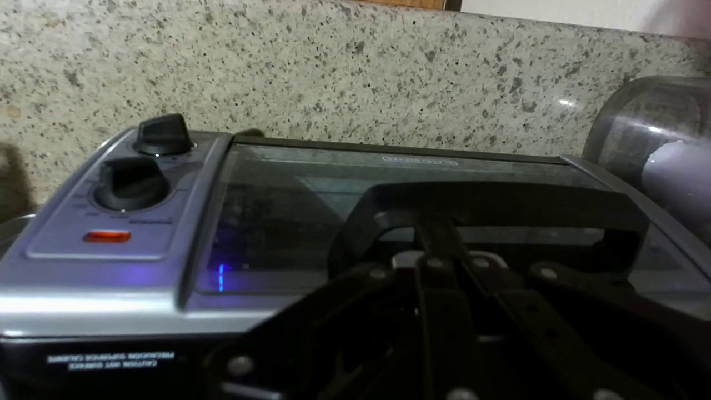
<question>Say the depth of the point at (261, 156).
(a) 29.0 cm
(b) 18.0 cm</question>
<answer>a</answer>
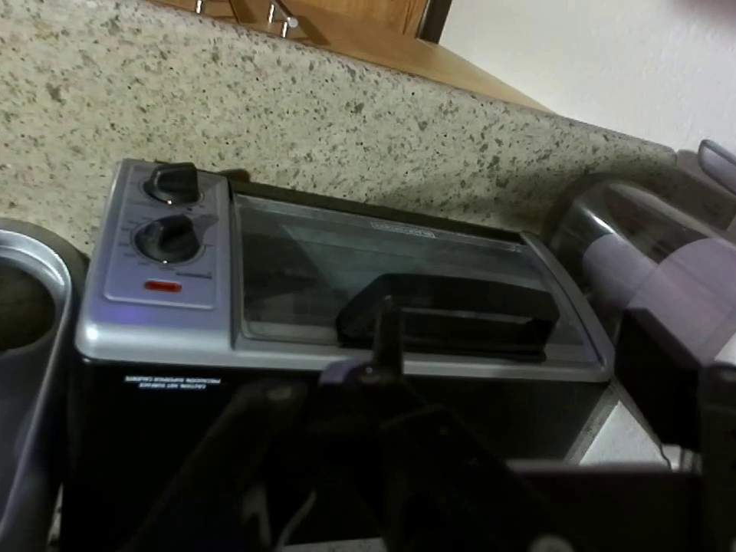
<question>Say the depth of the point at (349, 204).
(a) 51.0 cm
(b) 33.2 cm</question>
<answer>a</answer>
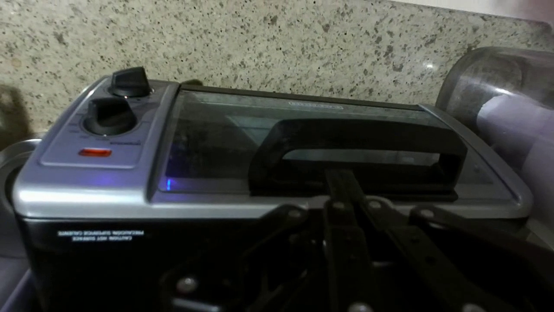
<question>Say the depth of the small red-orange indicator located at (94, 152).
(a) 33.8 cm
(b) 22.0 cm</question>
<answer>b</answer>
